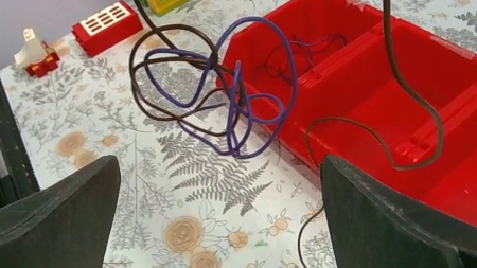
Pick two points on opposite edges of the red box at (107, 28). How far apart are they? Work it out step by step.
Actual size ≈ 6.2 cm
Edges: (98, 12), (116, 44)
Size in pixels = sqrt((116 - 98)^2 + (44 - 12)^2) = 37 px
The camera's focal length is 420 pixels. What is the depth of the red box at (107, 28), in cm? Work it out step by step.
Distance = focal length * actual size / size in pixels = 420 * 6.2 / 37 = 70.4 cm
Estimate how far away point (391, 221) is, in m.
0.09
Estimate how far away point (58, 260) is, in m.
0.10
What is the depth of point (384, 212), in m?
0.09
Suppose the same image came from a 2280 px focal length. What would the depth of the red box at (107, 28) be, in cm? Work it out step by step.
Distance = focal length * actual size / size in pixels = 2280 * 6.2 / 37 = 382.1 cm
